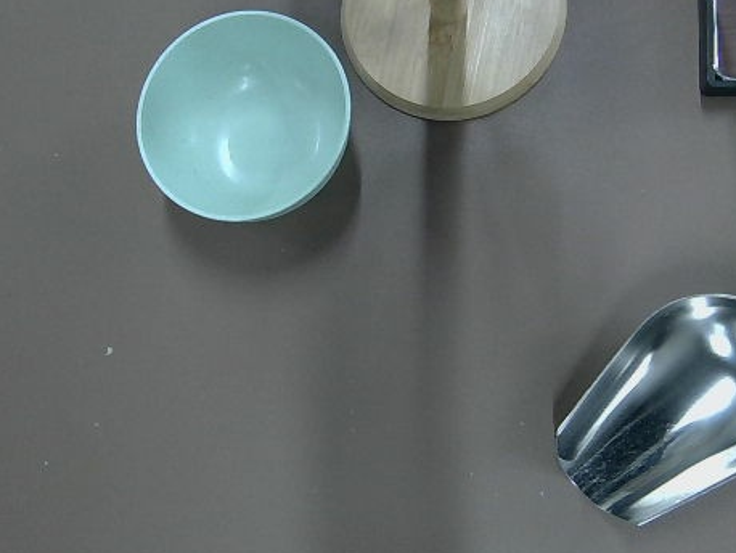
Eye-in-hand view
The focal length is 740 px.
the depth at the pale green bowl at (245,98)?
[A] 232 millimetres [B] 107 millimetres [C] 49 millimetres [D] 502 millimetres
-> D
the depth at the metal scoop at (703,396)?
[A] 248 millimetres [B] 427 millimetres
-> B
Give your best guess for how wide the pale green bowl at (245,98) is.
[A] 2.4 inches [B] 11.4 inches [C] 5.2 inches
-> C
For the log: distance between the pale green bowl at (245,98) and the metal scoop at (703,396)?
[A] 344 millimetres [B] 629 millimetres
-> A
